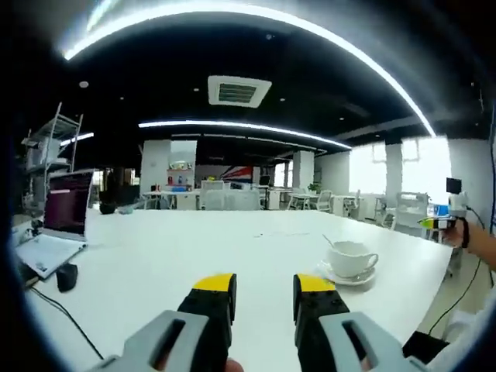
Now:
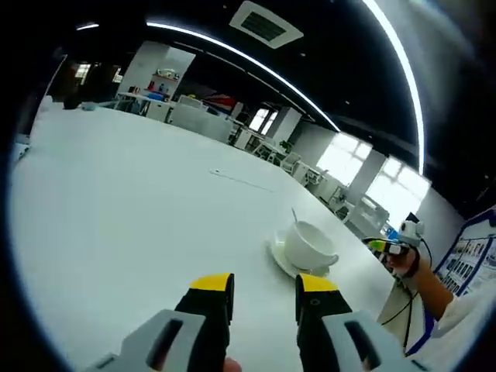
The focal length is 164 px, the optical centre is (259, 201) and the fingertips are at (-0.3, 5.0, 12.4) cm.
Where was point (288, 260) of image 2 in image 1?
[336, 274]
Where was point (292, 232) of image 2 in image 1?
[330, 250]
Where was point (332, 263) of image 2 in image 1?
[374, 263]
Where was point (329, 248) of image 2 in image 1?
[363, 250]
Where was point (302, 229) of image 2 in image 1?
[338, 247]
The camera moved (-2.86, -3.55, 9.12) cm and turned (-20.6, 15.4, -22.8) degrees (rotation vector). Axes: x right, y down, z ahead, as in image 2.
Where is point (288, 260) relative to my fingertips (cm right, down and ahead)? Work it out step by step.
In image 1: (336, 274)
Lens distortion: too large to triangulate
Depth ≈ 29.1 cm
Right of the camera ≈ 5.4 cm
Down from the camera ≈ 11.1 cm
Offset = (right, down, depth) − fingertips = (5.4, 11.1, 29.1) − (-0.3, 5.0, 12.4) = (5.7, 6.1, 16.7) cm
Between the fingers? no
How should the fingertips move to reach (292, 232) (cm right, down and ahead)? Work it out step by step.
In image 1: (330, 250)
Lens distortion: too large to triangulate
Depth ≈ 28.3 cm
Right of the camera ≈ 5.8 cm
Down from the camera ≈ 5.5 cm
Offset = (right, down, depth) − fingertips = (5.8, 5.5, 28.3) − (-0.3, 5.0, 12.4) = (6.1, 0.5, 15.9) cm
Between the fingers? no
